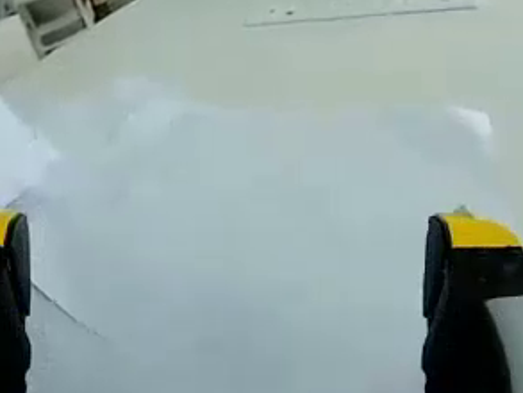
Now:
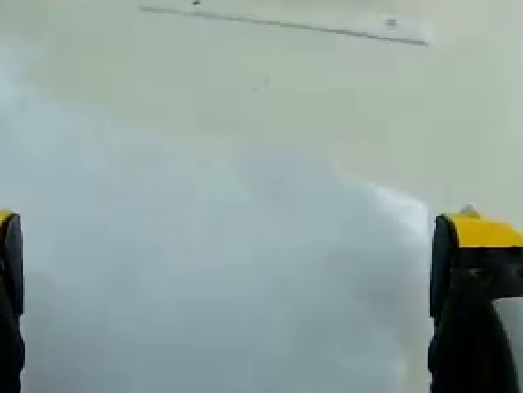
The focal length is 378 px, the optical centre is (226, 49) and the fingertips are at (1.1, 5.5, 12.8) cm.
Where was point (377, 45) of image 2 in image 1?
[436, 18]
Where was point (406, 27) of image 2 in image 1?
out of view
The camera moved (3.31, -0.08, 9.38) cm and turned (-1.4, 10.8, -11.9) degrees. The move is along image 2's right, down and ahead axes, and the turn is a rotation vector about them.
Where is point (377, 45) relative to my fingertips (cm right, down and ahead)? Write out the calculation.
Same point in image 1: (436, 18)
Lens distortion: too large to triangulate
Depth by eye ~ 28.6 cm
Right of the camera ~ 12.1 cm
Down from the camera ~ -0.3 cm
Offset = (right, down, depth) - fingertips = (12.1, -0.3, 28.6) - (1.1, 5.5, 12.8) = (11.0, -5.8, 15.8) cm
Would closing now pinch that exact spot? no
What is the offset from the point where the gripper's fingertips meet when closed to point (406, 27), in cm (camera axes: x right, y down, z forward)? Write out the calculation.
Same point in image 1: out of view, so can't triangulate
Depth by eye ~ 31.5 cm
Right of the camera ~ 16.3 cm
Down from the camera ~ -2.0 cm
Offset = (right, down, depth) - fingertips = (16.3, -2.0, 31.5) - (1.1, 5.5, 12.8) = (15.2, -7.5, 18.7) cm
Would closing now pinch that exact spot? no
